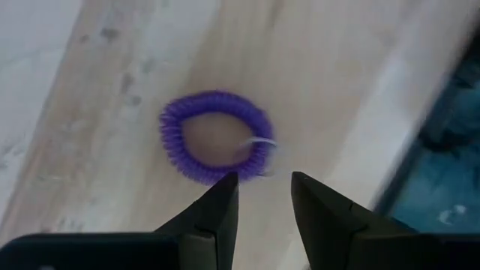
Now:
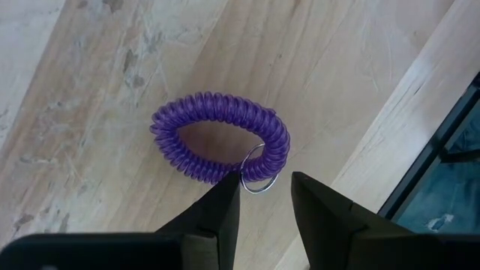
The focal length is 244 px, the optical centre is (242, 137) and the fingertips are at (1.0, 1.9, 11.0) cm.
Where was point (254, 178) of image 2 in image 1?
[249, 175]
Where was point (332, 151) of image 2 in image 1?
[322, 146]
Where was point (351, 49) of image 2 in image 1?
[328, 52]
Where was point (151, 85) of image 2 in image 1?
[148, 103]
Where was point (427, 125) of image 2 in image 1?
[409, 117]
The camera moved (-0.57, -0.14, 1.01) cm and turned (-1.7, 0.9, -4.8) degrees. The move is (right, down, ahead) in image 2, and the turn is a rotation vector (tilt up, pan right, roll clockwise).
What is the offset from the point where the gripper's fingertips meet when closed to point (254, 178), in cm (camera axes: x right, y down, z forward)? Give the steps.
Same point in image 1: (249, 175)
Lens distortion: small
Corrected for the turn = (249, 175) rotated by (1.7, -0.9, 4.8) degrees = (242, 168)
Parallax in x = 242 - 254 = -12 px
Pixels from centre = 242 - 242 = 0 px
Depth = (focal length * move right - pixels from centre * move ahead) / parallax = (244 * (-0.57) - 0 * 1.01) / (-12) = (-139.08 - 0) / (-12) = -139.08 / (-12) = 11.6 cm
Right of the camera = (x - centre x) * depth / focal length = (254 - 242) * 11.6 / 244 = 0.6 cm
Down from the camera = (y - centre y) * depth / focal length = (178 - 137) * 11.6 / 244 = 1.9 cm
Offset = (right, down, depth) - fingertips = (0.6, 1.9, 11.6) - (1.0, 1.9, 11.0) = (-0.4, 0.0, 0.6) cm
Is that point where the fingertips would close? maybe
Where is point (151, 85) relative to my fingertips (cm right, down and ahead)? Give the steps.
Same point in image 1: (148, 103)
Lens distortion: small
Corrected for the turn = (148, 103) rotated by (1.7, -0.9, 4.8) degrees = (147, 87)
Parallax in x = 147 - 151 = -4 px, too small to triangulate
Depth: about 9.5 cm
Right of the camera = (x - centre x) * depth / focal length = (151 - 242) * 9.5 / 244 = -3.5 cm
Down from the camera = (y - centre y) * depth / focal length = (85 - 137) * 9.5 / 244 = -2.0 cm
Offset = (right, down, depth) - fingertips = (-3.5, -2.0, 9.5) - (1.0, 1.9, 11.0) = (-4.5, -3.9, -1.5) cm
Is that point where the fingertips would close? no
